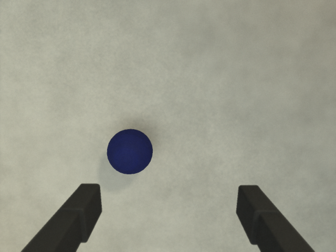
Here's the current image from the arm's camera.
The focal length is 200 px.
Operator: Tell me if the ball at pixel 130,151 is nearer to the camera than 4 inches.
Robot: no
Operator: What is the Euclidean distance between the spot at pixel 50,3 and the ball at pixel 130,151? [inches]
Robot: 7.7
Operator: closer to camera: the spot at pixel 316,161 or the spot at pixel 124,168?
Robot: spot at pixel 124,168
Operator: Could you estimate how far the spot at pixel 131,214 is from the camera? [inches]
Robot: 12.0
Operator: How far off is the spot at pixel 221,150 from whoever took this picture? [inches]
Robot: 10.9
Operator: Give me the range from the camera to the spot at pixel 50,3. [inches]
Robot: 9.3
